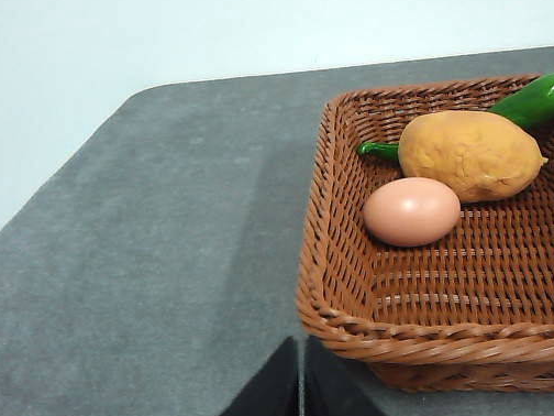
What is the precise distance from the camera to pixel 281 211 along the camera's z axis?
1.295ft

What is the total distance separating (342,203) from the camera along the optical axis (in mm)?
303

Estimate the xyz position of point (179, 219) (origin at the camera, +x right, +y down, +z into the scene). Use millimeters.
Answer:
(-78, 9, 405)

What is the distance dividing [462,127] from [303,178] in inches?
5.98

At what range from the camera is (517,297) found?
0.867 feet

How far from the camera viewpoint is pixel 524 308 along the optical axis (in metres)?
0.257

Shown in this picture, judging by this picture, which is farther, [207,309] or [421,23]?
[421,23]

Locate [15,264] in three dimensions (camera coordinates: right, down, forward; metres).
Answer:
(-0.193, 0.042, 0.381)

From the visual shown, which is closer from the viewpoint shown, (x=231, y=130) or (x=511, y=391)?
(x=511, y=391)

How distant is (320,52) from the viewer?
693mm

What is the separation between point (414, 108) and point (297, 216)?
0.137 meters

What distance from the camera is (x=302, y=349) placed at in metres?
0.270

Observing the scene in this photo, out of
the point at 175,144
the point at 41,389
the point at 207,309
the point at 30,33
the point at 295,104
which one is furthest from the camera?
the point at 30,33

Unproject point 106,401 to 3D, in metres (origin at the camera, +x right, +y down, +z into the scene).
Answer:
(-0.088, 0.100, 0.259)

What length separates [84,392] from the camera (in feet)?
0.873

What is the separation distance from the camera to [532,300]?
26.1 centimetres

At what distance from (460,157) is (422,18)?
41.3 centimetres

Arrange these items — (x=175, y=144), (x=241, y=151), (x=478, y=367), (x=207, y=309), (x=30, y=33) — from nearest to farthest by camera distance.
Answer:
(x=478, y=367) → (x=207, y=309) → (x=241, y=151) → (x=175, y=144) → (x=30, y=33)

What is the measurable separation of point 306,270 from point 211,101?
0.467 metres

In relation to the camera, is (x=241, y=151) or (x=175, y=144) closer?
(x=241, y=151)

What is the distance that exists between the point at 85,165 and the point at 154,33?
0.265m

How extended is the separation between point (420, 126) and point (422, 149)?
20mm

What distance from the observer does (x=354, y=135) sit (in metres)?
0.409
